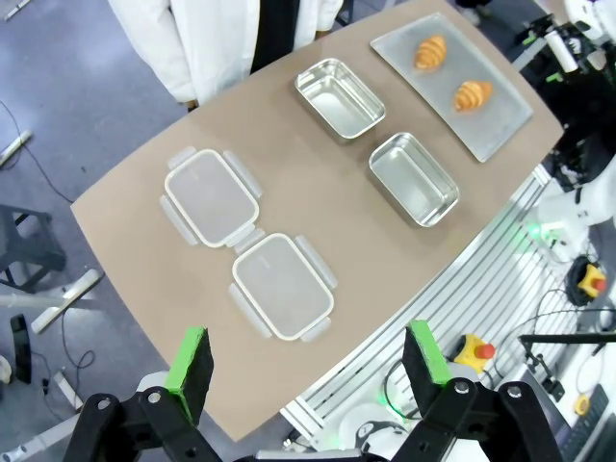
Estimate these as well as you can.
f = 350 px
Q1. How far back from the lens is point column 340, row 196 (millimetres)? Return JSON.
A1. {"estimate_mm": 698}

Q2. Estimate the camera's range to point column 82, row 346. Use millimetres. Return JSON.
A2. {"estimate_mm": 1360}

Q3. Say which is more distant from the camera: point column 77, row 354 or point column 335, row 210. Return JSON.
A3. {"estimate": "point column 77, row 354"}

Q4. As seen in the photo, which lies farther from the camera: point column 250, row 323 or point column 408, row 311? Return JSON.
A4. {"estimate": "point column 408, row 311"}

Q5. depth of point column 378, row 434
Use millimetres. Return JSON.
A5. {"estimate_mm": 580}

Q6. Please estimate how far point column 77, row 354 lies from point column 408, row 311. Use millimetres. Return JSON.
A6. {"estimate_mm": 1498}

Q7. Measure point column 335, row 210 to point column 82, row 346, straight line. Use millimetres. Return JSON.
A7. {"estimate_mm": 1430}

